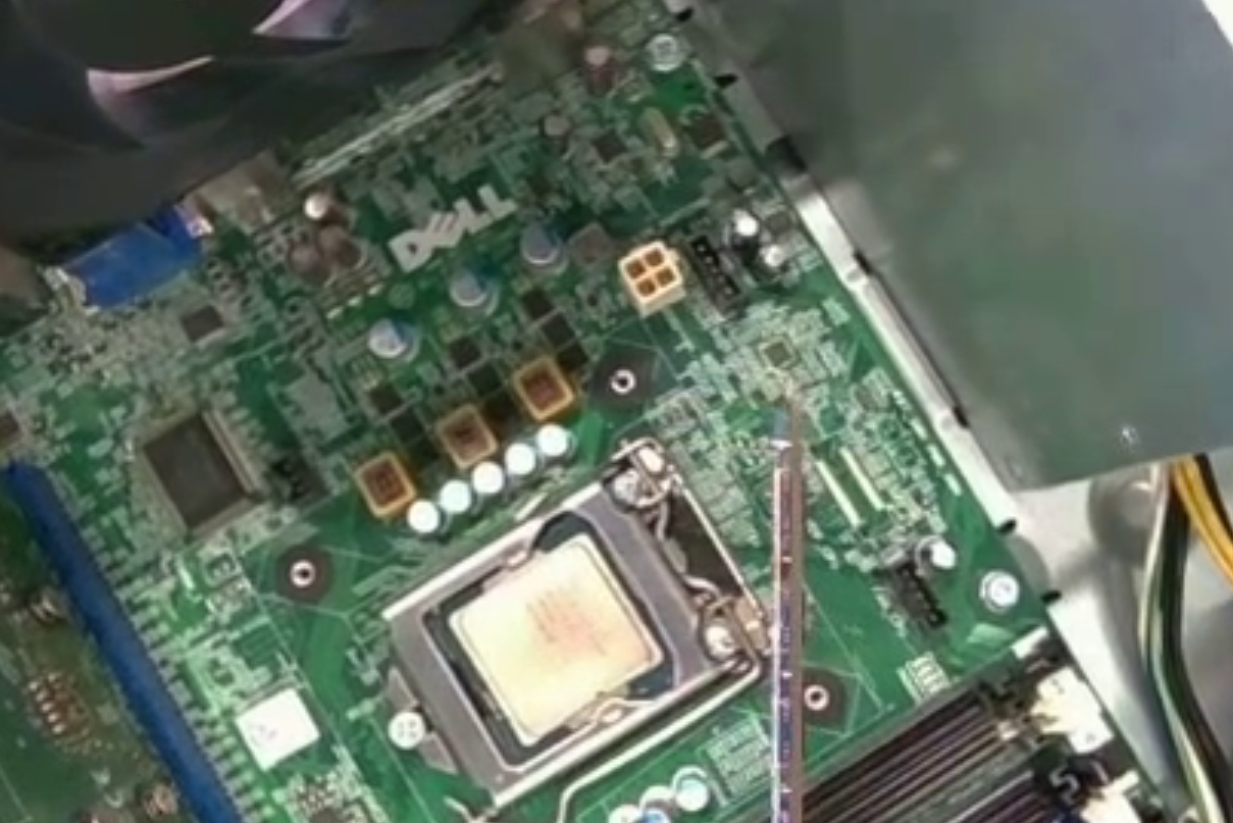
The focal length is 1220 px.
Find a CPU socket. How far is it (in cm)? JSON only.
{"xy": [604, 619], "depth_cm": 23.8}
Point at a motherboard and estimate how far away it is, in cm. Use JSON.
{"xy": [276, 588], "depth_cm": 24.3}
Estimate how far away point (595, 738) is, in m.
0.24
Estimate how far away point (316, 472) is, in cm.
24.5
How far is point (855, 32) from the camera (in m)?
0.20
